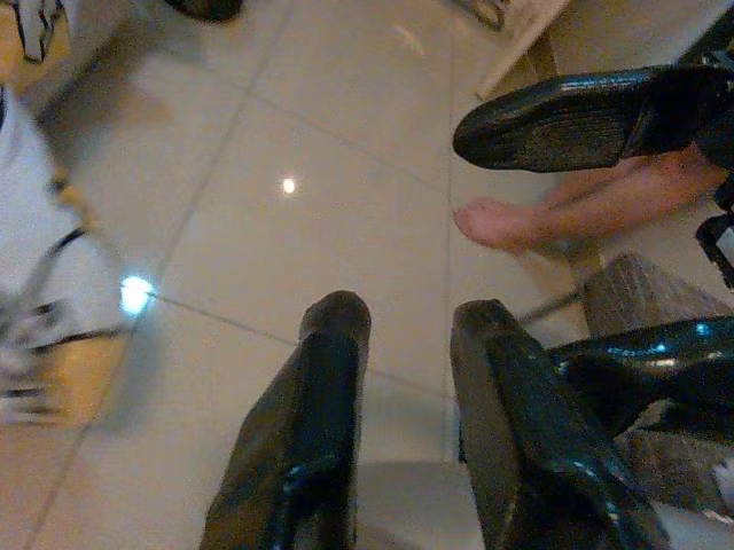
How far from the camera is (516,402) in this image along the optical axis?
0.065m

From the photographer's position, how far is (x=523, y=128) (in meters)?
0.133

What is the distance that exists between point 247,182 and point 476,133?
2.703 ft

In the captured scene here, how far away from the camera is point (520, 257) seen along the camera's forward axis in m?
1.230

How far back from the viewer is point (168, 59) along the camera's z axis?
932mm

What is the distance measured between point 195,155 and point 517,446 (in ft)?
3.015

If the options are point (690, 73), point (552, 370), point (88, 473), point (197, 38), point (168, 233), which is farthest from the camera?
point (197, 38)

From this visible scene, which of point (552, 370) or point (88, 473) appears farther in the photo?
point (88, 473)

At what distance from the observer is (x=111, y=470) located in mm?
586

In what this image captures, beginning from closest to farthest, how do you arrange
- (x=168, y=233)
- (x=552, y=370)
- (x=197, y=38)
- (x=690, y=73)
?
(x=552, y=370) → (x=690, y=73) → (x=168, y=233) → (x=197, y=38)

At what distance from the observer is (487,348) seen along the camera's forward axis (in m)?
0.077

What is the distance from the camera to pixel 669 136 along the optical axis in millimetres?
142

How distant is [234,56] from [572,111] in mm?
1066

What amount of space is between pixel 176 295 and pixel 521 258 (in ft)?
2.847

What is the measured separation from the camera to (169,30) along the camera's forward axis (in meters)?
0.966

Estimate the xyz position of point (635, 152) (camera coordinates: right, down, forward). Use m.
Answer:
(0.084, -0.040, 0.146)

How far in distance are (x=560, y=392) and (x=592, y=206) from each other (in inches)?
48.14

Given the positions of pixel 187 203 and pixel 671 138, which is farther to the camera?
pixel 187 203

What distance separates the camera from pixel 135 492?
0.589 metres

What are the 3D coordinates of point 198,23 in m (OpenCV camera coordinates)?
(-0.382, -0.564, 1.020)

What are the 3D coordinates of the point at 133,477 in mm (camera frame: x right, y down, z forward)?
(-306, 257, 595)

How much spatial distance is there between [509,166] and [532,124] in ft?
0.050

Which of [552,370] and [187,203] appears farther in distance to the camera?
[187,203]
